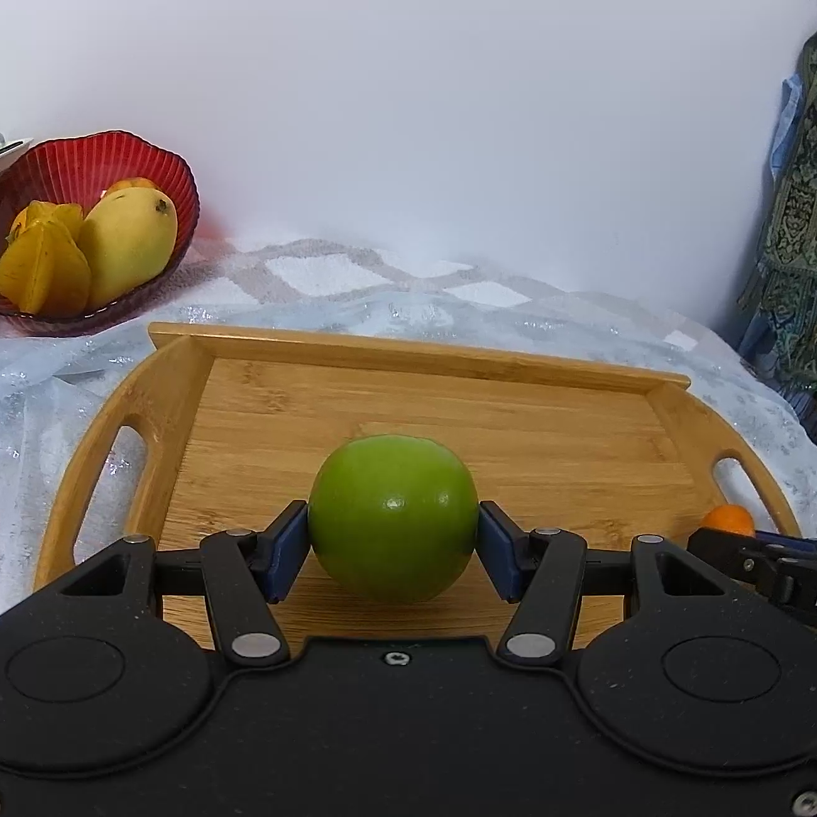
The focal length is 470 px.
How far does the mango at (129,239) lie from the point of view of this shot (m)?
0.277 m
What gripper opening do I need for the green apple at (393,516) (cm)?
5.0 cm
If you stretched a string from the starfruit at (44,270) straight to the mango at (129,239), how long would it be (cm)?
6.6 cm
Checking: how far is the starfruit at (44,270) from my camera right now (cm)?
23.8 cm
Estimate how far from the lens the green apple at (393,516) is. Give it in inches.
4.9 in
